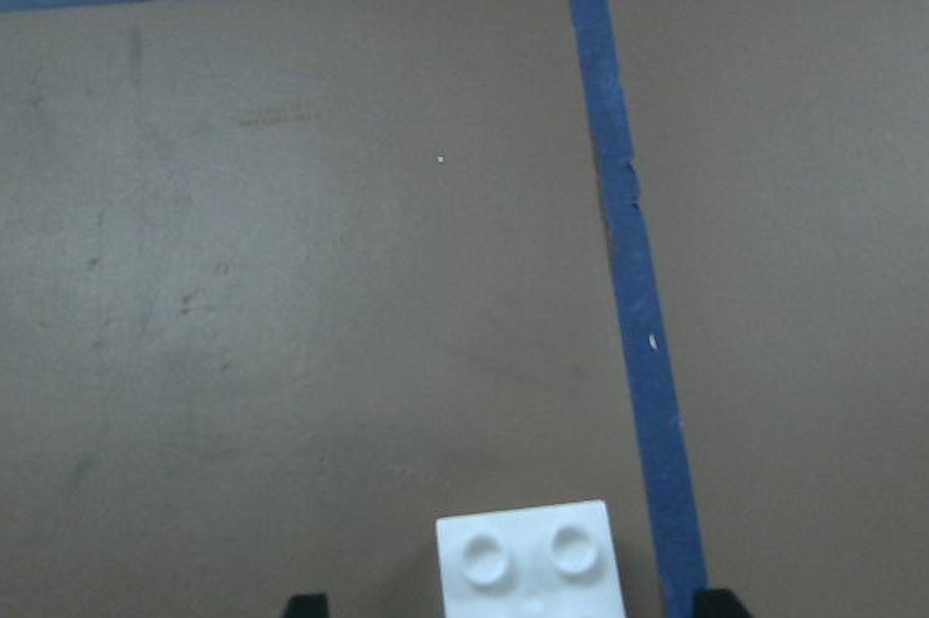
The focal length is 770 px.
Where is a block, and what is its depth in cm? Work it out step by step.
Pixel: (534, 605)
Endpoints: (445, 612), (621, 592)
Span in the image = √((621 − 445)² + (612 − 592)²) = 177 px
Real span ≈ 3.1 cm
Distance from the camera = focal length × real span ÷ span in the image = 770 × 3.1 ÷ 177 = 13.5 cm
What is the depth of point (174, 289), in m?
0.179
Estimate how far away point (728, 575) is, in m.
0.157
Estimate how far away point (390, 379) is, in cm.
17.2
